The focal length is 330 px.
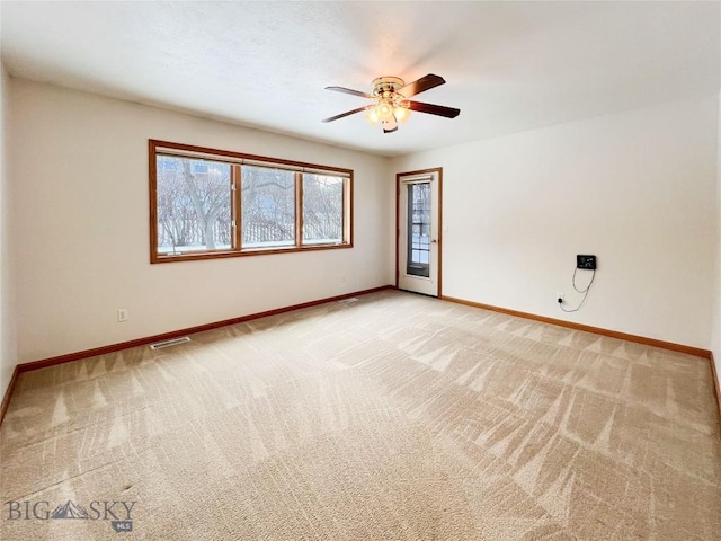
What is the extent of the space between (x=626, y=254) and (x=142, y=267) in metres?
5.16

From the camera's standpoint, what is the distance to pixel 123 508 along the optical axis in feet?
4.91

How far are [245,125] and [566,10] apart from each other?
3438mm

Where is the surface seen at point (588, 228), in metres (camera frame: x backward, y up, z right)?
(-3.85, 0.49, 2.65)

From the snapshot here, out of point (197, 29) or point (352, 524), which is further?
point (197, 29)

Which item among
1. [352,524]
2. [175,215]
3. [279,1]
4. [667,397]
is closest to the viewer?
[352,524]

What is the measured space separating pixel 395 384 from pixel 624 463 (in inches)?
56.1

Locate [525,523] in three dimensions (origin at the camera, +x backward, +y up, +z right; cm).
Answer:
(-143, -109, 71)

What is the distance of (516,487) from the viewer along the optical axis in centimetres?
162

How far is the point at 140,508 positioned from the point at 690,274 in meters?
4.68

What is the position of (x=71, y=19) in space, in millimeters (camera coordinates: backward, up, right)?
(-1992, 1507, -1737)

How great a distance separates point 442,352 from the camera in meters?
3.27

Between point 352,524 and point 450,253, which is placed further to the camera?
point 450,253

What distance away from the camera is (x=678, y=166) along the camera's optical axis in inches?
128

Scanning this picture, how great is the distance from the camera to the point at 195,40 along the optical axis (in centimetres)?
219

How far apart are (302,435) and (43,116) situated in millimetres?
3420

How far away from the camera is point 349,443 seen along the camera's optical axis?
194 cm

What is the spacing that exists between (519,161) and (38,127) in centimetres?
510

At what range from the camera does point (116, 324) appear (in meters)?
3.31

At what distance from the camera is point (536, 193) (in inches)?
167

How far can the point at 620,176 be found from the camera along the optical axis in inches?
141

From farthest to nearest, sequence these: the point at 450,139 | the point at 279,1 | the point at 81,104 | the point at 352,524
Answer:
1. the point at 450,139
2. the point at 81,104
3. the point at 279,1
4. the point at 352,524

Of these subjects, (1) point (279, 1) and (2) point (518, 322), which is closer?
(1) point (279, 1)
